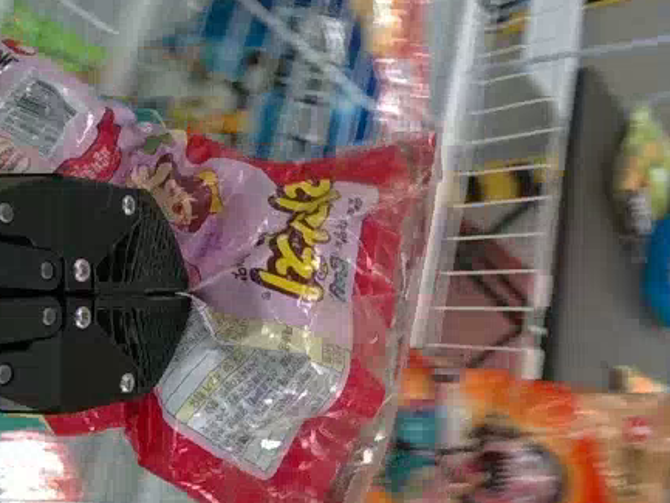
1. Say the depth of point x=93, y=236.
approximately 14.2 cm
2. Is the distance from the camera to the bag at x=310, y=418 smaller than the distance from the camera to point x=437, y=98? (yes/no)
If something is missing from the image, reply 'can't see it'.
yes
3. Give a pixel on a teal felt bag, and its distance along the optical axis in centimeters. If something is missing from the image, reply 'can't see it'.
can't see it
